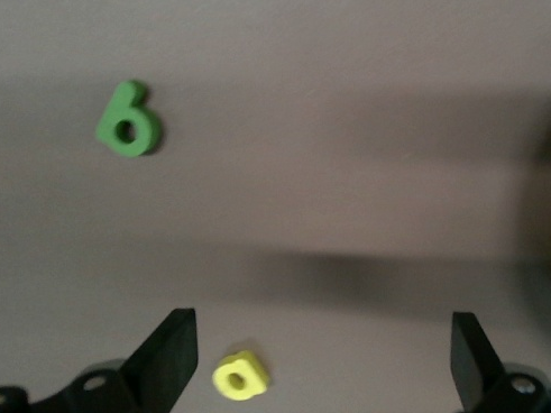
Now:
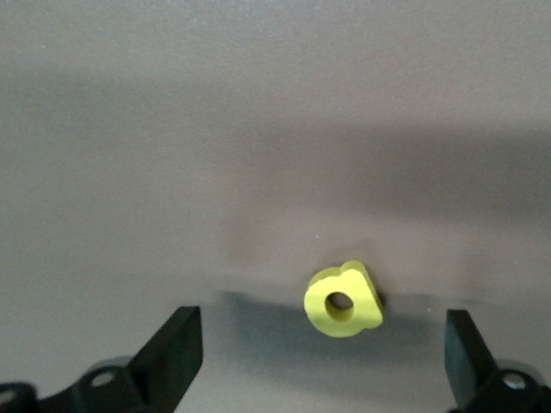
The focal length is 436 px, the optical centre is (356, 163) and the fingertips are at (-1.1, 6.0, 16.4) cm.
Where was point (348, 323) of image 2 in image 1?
[243, 392]
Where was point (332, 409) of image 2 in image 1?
out of view
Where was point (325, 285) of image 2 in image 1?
[227, 368]
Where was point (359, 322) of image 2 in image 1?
[250, 391]
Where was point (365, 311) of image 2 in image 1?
[254, 384]
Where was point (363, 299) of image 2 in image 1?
[252, 377]
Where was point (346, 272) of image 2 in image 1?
[239, 360]
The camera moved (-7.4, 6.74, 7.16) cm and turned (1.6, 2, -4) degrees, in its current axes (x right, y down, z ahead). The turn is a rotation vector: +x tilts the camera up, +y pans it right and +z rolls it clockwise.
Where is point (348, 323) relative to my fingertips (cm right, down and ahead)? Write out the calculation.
Same point in image 1: (243, 392)
Lens distortion: small
With the camera's turn undone = (243, 392) rotated by (-1.6, -2, 4) degrees = (208, 401)
Disparity in x = 208 - 348 = -140 px
Pixels from centre = 208 - 356 = -148 px
Depth = (focal length · move right - pixels from centre · move ahead) / disparity = (436 · (-7.4) - (-148) · 7.16) / (-140) = (-3226.4 - (-1059.68)) / (-140) = -2166.72 / (-140) = 15.5 cm
Right of the camera = (x - centre x) · depth / focal length = (348 - 356) · 15.5 / 436 = -0.3 cm
Down from the camera = (y - centre y) · depth / focal length = (323 - 163) · 15.5 / 436 = 5.7 cm
From the fingertips = (right, down, depth) - fingertips = (-0.3, 5.7, 15.5) - (-1.1, 6.0, 16.4) = (0.8, -0.3, -0.9) cm
Between the fingers? yes
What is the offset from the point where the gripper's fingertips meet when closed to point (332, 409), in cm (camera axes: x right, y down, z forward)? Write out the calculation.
Same point in image 1: out of view, so can't triangulate
Depth by eye ≈ 17.1 cm
Right of the camera = (x - centre x) · depth / focal length = (332 - 356) · 17.1 / 436 = -0.9 cm
Down from the camera = (y - centre y) · depth / focal length = (409 - 163) · 17.1 / 436 = 9.6 cm
From the fingertips = (right, down, depth) - fingertips = (-0.9, 9.6, 17.1) - (-1.1, 6.0, 16.4) = (0.2, 3.6, 0.7) cm
Between the fingers? no
